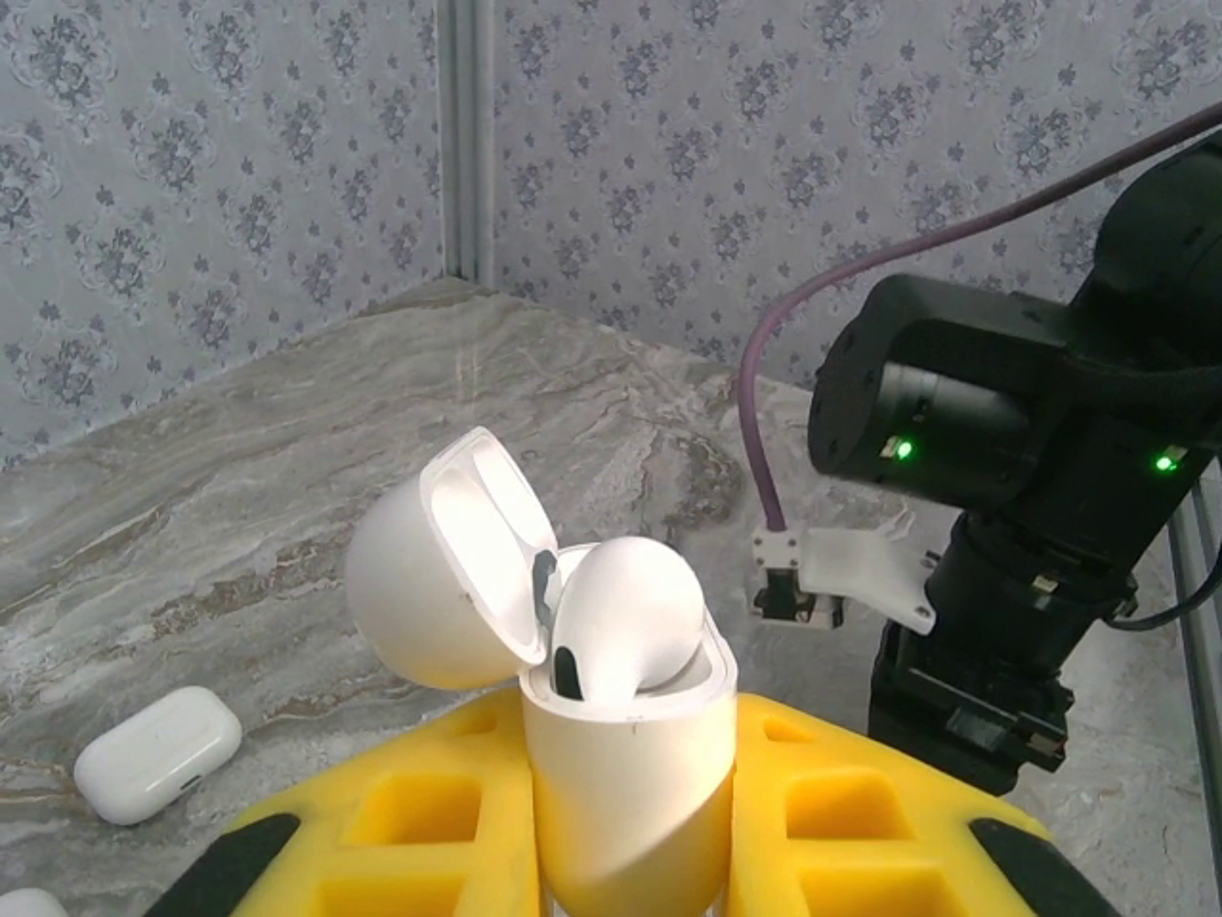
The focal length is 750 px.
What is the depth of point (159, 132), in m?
0.529
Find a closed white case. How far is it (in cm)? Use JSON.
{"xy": [159, 751], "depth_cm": 31.6}
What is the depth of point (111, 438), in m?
0.526
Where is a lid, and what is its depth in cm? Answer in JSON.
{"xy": [449, 574], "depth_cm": 6.9}
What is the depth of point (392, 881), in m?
0.058
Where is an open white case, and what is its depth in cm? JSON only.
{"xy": [631, 793], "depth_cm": 6.4}
